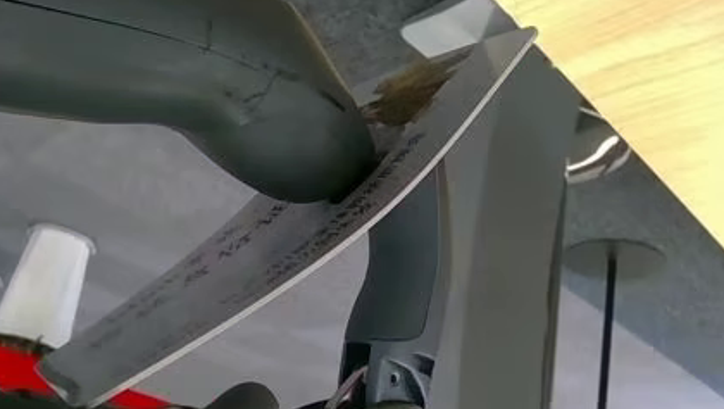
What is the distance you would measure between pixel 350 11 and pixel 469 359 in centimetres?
72.3

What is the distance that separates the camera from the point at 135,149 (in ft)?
6.878

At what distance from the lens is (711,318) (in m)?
2.544

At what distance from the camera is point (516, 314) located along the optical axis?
115.3 centimetres

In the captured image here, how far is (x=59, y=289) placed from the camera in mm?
2730

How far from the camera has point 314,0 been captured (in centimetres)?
142.1

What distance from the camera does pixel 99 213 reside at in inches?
100.74

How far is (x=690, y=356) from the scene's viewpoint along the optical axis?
291.2 centimetres

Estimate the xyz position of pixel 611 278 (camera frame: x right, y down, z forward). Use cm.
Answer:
(75.2, 22.8, 226.3)

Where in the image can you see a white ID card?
[293, 239]

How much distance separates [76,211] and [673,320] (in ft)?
6.968

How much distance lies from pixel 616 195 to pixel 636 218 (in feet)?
0.462

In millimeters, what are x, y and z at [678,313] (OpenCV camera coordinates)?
(1079, 374, 2547)

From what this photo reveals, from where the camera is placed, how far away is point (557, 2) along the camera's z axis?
0.902ft
